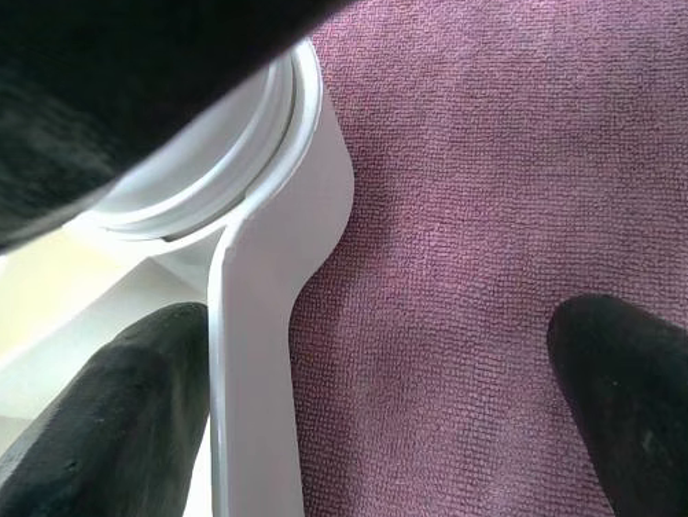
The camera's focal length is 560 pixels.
Camera-to-surface at [462, 65] range? [m] Answer: 0.147 m
Depth estimate for the surface at [556, 193], please. [m] Answer: 0.124 m
What's the straight distance from the surface at [28, 373] over to the surface at [203, 381]? [m] Answer: 0.045 m
